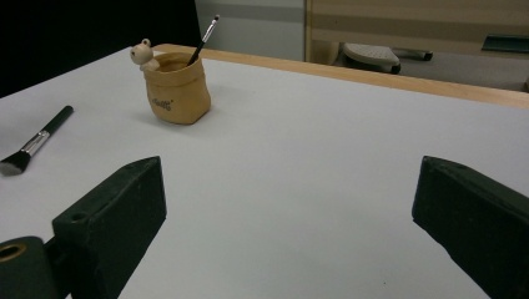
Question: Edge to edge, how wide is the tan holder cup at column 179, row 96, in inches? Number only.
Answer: 3.1

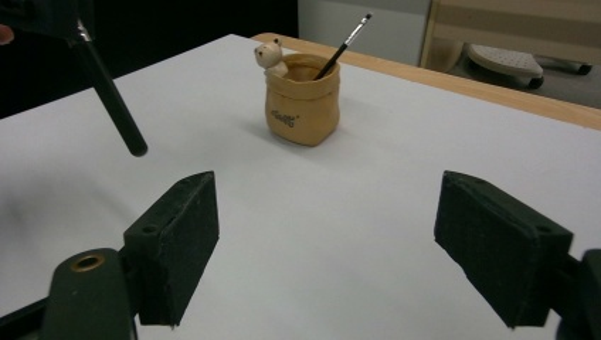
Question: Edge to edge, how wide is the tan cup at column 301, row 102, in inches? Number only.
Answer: 2.9

